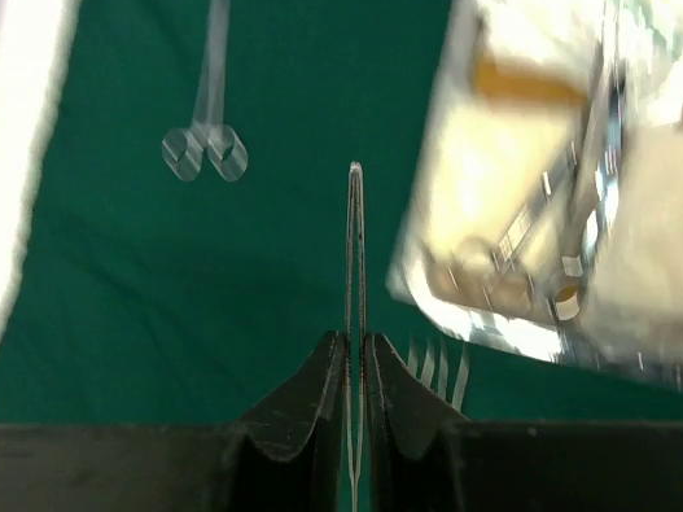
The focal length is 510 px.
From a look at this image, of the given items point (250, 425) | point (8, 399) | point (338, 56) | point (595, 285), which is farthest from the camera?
point (8, 399)

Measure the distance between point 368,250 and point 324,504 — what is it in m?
0.258

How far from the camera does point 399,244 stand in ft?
1.062

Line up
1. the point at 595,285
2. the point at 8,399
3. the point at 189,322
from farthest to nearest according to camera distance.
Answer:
the point at 8,399 → the point at 189,322 → the point at 595,285

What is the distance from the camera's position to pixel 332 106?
356mm

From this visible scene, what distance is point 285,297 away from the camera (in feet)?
1.175

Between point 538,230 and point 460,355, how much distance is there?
85 mm

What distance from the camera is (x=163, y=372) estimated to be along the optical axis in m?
0.402

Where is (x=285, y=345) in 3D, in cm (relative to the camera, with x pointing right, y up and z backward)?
(-3.9, -6.2, -35.5)

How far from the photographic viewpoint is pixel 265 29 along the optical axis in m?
0.389

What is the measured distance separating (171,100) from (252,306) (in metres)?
0.188

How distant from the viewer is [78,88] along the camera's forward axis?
1.564 feet

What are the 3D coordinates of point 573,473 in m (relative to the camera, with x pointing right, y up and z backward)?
(0.014, -0.013, -0.030)

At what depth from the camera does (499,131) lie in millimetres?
291

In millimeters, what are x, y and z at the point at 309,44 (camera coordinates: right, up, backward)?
(-23, 151, -370)

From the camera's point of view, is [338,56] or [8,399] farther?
[8,399]

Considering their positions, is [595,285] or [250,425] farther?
[595,285]

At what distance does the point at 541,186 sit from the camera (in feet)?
0.918

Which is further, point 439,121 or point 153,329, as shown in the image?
point 153,329

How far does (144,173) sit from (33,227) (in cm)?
14.6

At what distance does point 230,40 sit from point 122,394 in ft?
0.975

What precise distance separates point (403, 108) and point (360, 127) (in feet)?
0.103

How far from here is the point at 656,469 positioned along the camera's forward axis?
3.0 cm
